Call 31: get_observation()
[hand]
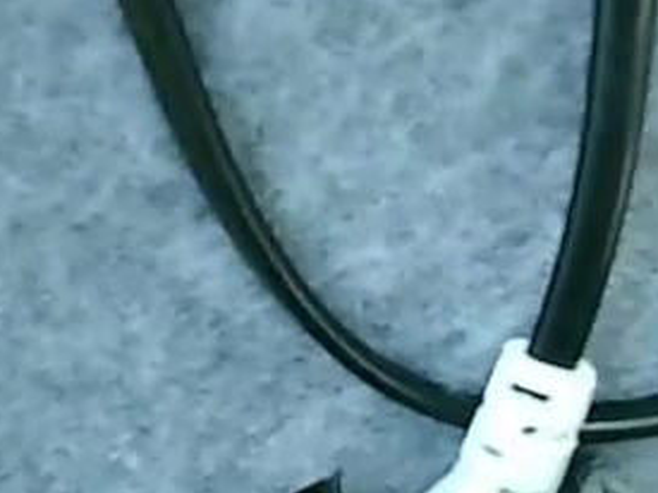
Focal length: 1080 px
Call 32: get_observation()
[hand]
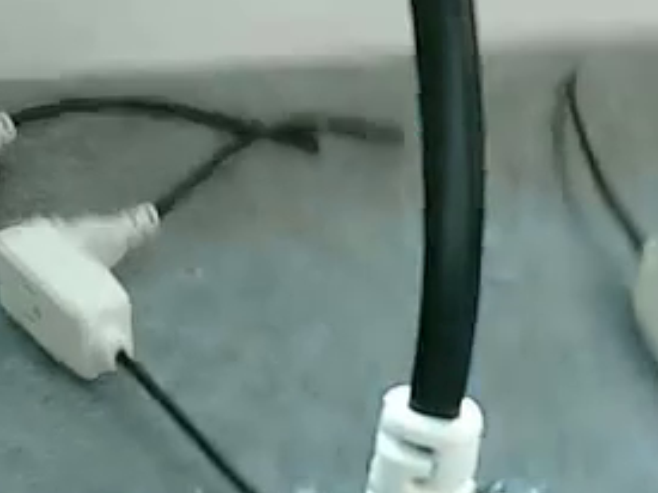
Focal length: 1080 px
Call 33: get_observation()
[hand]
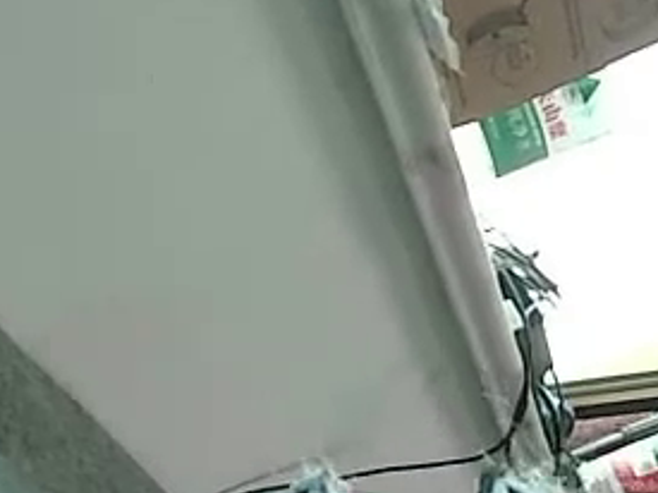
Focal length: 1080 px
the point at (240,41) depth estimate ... 0.550 m
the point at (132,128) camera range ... 0.560 m
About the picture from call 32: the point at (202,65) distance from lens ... 0.479 m
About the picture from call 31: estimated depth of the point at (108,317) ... 0.115 m
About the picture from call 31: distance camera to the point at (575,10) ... 0.099 m
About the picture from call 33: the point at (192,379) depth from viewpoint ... 0.695 m
